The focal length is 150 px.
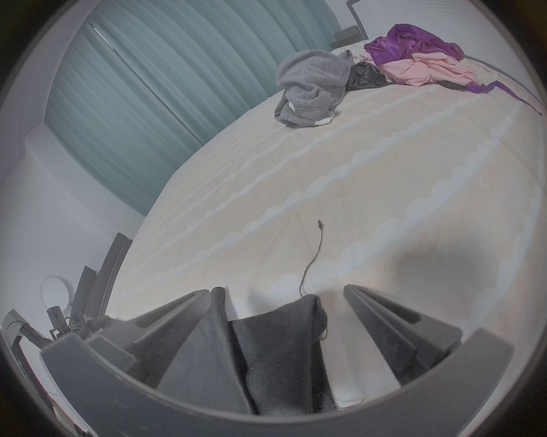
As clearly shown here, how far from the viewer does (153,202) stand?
178.5 cm

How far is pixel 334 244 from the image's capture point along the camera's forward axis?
10.1 centimetres

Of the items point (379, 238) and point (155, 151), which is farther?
point (155, 151)

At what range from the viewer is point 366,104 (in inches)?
7.27

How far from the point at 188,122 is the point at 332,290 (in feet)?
5.50

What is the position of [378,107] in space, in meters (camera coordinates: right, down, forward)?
(0.162, -0.171, 0.162)

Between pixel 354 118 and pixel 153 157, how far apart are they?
196.1 cm

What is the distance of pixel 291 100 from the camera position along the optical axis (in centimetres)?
21.0

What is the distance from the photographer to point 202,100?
102.6 cm

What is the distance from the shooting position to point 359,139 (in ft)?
0.48

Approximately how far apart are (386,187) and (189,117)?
1640 millimetres

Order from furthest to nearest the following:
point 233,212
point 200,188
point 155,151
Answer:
point 155,151, point 200,188, point 233,212

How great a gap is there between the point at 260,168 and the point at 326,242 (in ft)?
0.55

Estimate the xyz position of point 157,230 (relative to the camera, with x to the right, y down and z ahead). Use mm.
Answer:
(-371, 38, 397)

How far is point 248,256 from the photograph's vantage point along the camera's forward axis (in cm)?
13.8

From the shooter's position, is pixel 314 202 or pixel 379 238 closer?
pixel 379 238

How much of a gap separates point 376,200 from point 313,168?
8.1 centimetres

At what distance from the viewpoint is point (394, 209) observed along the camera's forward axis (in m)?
0.09

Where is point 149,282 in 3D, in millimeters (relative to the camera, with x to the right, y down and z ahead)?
(-263, 134, 240)

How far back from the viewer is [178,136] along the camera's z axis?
1223 mm

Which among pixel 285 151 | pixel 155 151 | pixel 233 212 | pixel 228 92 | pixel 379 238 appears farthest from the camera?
pixel 155 151

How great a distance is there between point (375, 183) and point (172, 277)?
0.29 metres

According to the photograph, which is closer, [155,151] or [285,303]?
[285,303]
